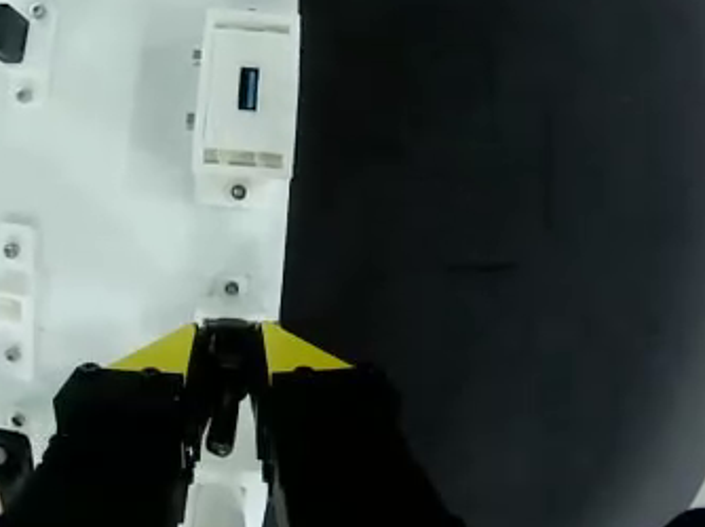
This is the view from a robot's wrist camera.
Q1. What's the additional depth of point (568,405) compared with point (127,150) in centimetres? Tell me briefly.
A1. 7.9 cm, approximately.

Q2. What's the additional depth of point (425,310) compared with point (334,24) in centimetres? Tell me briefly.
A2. 2.7 cm, approximately.

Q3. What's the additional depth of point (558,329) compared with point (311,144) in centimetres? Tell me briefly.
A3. 4.3 cm, approximately.

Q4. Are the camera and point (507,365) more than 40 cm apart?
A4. no

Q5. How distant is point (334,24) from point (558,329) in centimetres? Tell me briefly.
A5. Approximately 16.5 cm.

